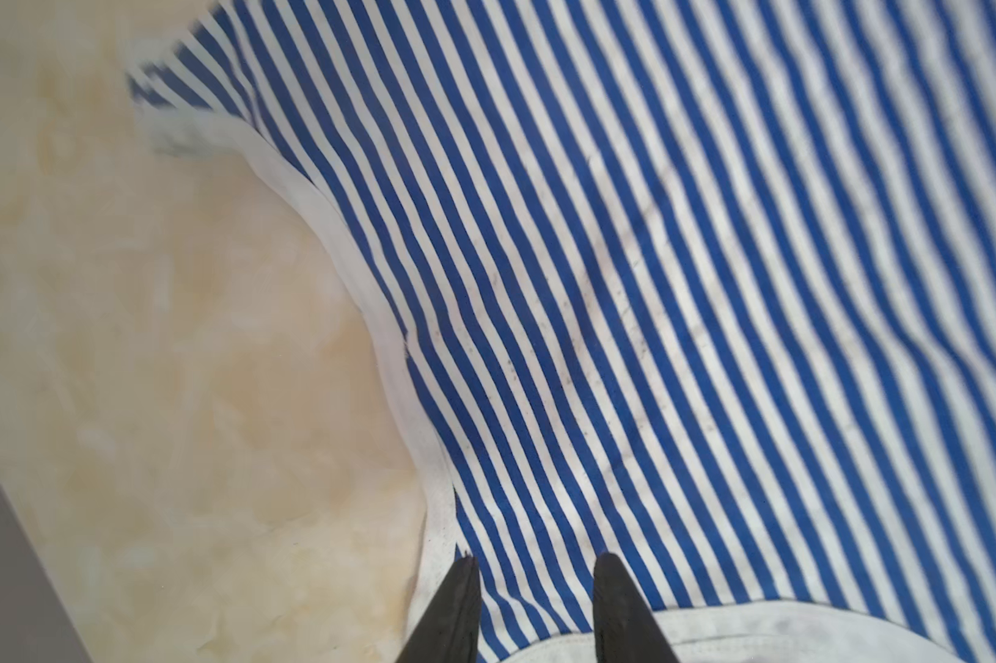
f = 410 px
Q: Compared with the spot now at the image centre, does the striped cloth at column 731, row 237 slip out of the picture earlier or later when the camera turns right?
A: later
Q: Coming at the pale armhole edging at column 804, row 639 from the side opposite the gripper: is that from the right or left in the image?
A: right
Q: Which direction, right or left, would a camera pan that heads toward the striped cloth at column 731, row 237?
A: right
